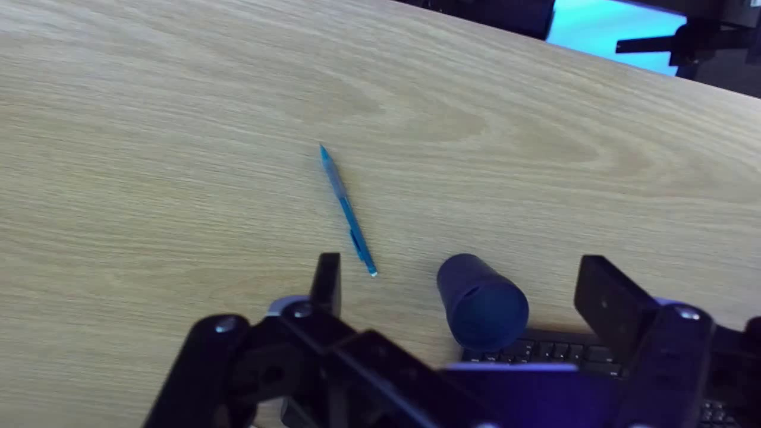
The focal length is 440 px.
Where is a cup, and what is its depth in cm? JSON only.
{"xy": [487, 315], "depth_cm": 39.4}
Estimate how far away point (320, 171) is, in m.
0.417
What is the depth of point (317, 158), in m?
0.412
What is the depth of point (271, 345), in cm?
11.1
